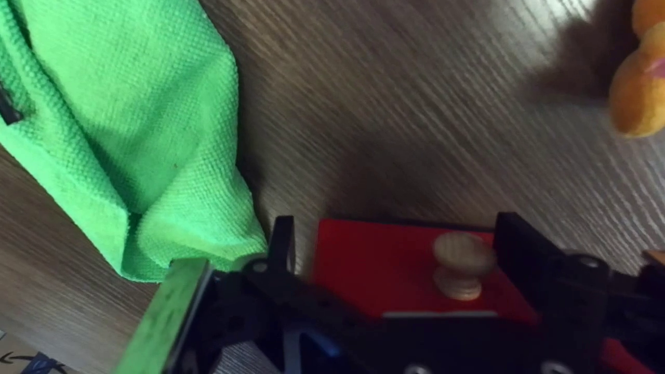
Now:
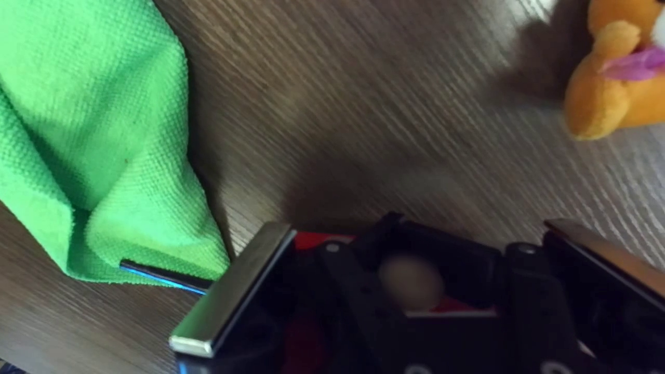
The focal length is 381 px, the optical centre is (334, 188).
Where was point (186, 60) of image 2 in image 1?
[236, 68]
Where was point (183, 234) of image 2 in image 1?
[231, 235]
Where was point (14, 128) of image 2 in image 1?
[77, 137]
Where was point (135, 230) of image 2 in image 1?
[185, 232]
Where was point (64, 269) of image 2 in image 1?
[118, 270]
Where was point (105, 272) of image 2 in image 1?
[153, 272]
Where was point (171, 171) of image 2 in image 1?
[223, 175]
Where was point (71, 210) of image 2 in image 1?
[128, 213]
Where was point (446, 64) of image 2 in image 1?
[487, 65]
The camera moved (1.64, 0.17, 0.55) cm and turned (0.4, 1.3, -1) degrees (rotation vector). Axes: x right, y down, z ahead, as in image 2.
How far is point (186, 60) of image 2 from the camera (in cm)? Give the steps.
Same point in image 1: (236, 68)
Lens distortion: small
Without the rotation = (236, 68) rotated by (-0.4, -1.3, 1) degrees = (229, 68)
Shift in x = 229 - 186 = 43 px
Pixels from centre = 229 - 334 = -105 px
Depth = (focal length * move right - pixels from centre * move ahead) / shift = (381 * 1.64 - (-105) * 0.55) / 43 = (624.84 - (-57.75)) / 43 = 682.59 / 43 = 15.9 cm
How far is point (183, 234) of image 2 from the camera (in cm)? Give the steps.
Same point in image 1: (231, 235)
Lens distortion: small
Without the rotation = (231, 235) rotated by (-0.4, -1.3, 1) degrees = (221, 236)
Shift in x = 221 - 183 = 38 px
Pixels from centre = 221 - 334 = -113 px
Depth = (focal length * move right - pixels from centre * move ahead) / shift = (381 * 1.64 - (-113) * 0.55) / 38 = (624.84 - (-62.15)) / 38 = 686.99 / 38 = 18.1 cm
